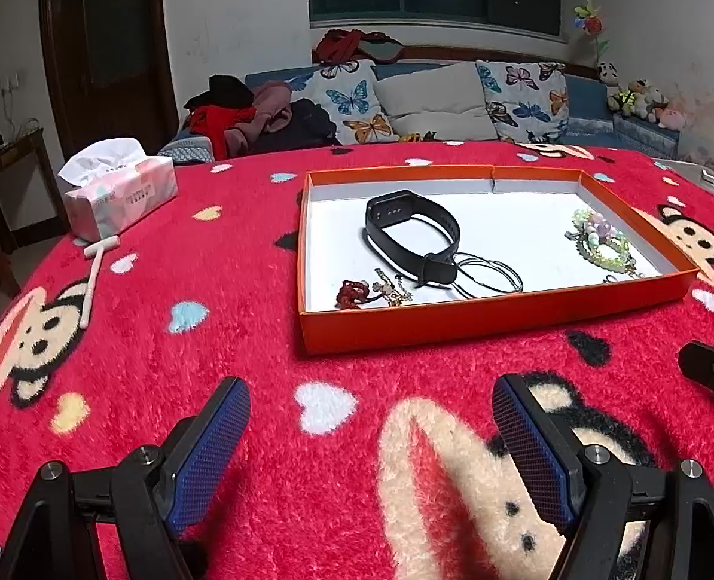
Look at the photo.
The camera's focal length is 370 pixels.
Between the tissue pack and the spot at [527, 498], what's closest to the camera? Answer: spot at [527, 498]
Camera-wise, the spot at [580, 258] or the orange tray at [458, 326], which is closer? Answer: orange tray at [458, 326]
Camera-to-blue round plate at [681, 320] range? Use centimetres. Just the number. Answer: not visible
